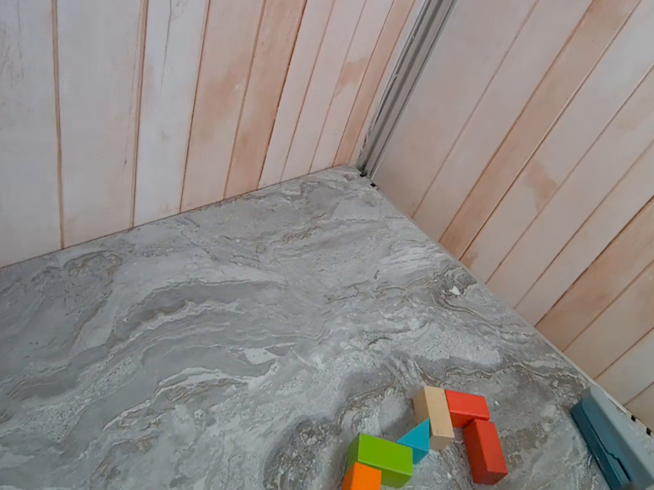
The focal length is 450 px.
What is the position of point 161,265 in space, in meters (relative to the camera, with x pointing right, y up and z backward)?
(-0.184, -0.022, -0.548)

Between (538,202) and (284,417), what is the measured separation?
54.3 cm

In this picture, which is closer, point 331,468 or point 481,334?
point 331,468

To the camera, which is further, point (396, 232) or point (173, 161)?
point (396, 232)

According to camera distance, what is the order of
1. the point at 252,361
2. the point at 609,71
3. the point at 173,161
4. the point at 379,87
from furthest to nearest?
1. the point at 379,87
2. the point at 609,71
3. the point at 173,161
4. the point at 252,361

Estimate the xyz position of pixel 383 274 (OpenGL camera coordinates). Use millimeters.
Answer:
(88, -43, -678)

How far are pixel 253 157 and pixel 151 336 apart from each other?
0.285 m

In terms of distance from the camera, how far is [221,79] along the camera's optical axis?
0.540 meters

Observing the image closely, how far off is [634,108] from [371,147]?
459 mm

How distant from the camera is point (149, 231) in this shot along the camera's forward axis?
578mm

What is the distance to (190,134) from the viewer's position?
557mm

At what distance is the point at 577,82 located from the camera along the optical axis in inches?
25.44

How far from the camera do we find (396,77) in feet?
2.651

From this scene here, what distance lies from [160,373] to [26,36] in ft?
0.932

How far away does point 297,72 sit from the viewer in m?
0.626

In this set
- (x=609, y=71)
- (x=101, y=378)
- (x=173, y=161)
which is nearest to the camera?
(x=101, y=378)

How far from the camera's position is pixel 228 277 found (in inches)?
22.40

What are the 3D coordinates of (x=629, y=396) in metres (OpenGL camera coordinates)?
(0.540, -0.254, -0.727)

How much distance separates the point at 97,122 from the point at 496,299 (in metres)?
0.610

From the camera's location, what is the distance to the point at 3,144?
0.417m

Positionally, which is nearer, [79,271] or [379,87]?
[79,271]

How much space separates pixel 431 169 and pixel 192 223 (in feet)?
1.489

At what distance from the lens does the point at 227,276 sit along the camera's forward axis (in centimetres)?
57.1
